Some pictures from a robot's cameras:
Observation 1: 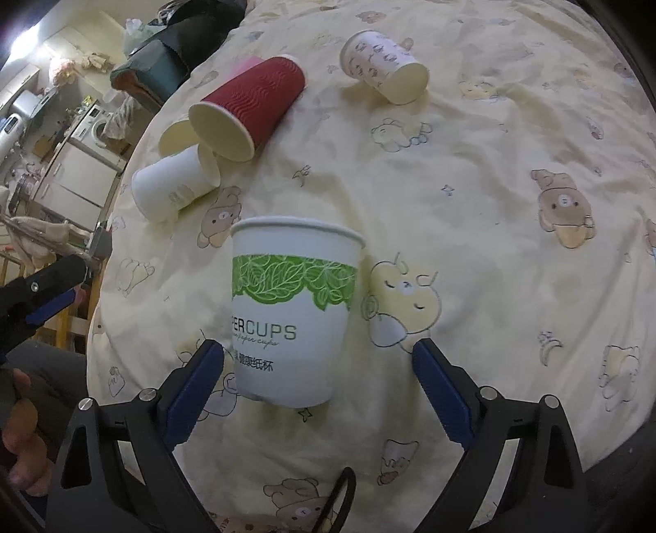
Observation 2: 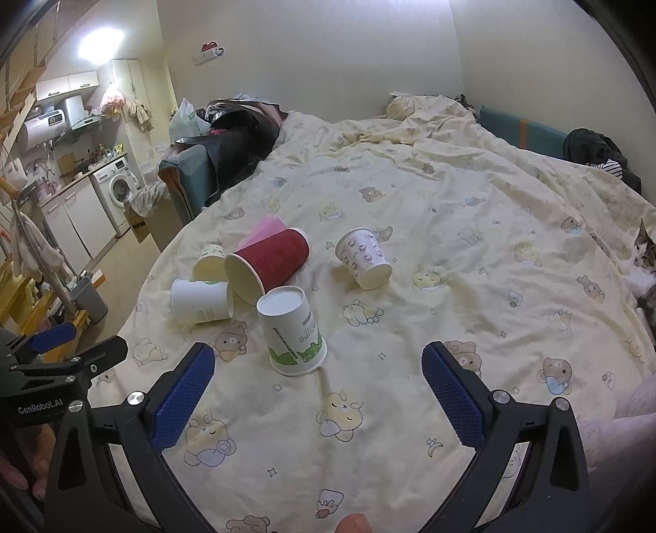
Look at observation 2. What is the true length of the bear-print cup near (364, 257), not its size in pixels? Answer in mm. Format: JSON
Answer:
{"estimate_mm": 90}
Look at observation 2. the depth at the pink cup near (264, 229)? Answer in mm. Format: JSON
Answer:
{"estimate_mm": 424}
